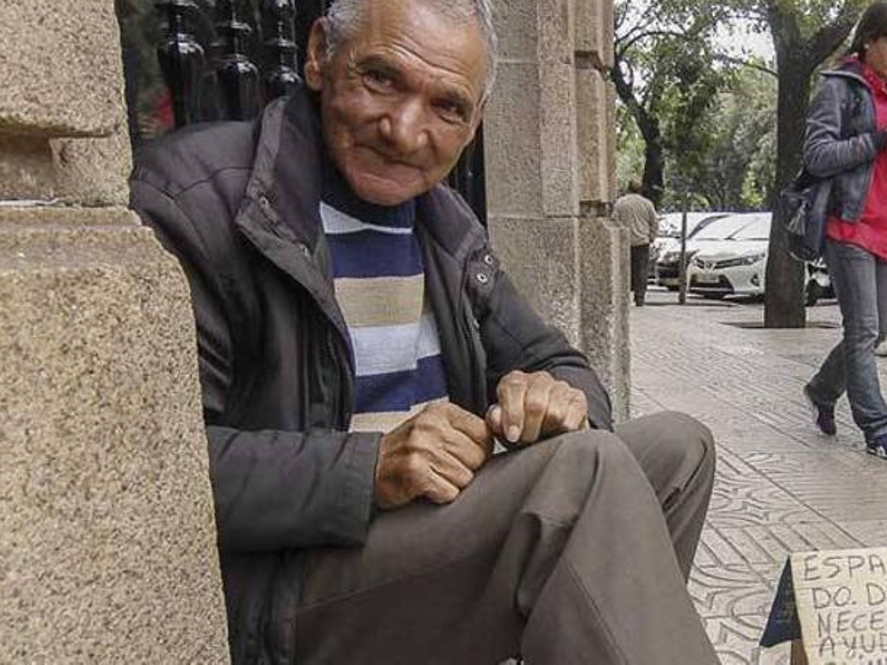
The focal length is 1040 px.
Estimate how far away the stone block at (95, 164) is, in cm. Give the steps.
Edges: (120, 122), (120, 205)
Actual span ≈ 10.1 cm
Apparent span = 205 − 122 = 83 px
Distance = focal length × actual span / apparent span = 1040 × 10.1 / 83 = 126.6 cm
